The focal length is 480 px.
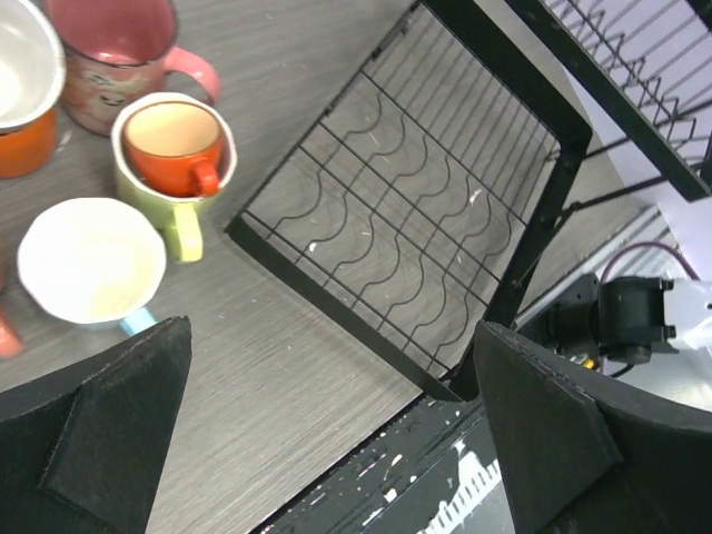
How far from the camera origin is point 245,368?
1.428ft

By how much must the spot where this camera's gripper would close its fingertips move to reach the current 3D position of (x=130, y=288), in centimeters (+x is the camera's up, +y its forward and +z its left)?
(0.5, 15.9, 13.9)

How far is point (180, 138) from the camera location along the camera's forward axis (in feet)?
1.076

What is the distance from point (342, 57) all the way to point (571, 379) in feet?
1.751

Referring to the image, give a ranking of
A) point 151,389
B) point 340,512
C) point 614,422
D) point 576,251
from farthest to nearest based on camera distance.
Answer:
point 576,251
point 340,512
point 151,389
point 614,422

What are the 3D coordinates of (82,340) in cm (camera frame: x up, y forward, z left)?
(-6.0, 38.0, 22.2)

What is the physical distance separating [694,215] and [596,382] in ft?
2.618

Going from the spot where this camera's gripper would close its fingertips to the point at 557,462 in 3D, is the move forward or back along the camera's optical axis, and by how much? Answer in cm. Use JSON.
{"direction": "back", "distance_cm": 5.6}

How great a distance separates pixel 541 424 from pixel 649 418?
0.106 ft

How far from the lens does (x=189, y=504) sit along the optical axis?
0.392 m

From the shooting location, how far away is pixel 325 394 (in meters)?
0.465

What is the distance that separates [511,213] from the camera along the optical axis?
0.596 m

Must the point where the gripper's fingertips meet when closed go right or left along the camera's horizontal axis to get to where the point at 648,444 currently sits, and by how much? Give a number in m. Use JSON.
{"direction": "right", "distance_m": 0.048}

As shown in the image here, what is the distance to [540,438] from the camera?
10.1cm

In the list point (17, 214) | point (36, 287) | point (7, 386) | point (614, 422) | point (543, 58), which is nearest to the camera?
point (614, 422)

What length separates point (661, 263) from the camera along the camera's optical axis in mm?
744

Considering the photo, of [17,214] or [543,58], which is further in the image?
[543,58]

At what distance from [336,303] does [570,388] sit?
340mm

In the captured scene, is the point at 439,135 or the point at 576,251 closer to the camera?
the point at 439,135

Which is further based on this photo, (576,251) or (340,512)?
(576,251)

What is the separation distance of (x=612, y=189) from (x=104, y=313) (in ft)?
2.334

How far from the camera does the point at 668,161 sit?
374 mm

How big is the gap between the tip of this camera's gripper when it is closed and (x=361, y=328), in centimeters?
29.7

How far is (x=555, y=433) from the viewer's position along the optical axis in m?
0.094

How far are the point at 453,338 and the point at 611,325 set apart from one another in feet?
0.532

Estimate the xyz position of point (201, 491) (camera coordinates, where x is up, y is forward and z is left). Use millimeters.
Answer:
(-189, 398, 130)

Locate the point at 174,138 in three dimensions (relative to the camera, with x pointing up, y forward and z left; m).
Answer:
(0.088, 0.326, 0.125)
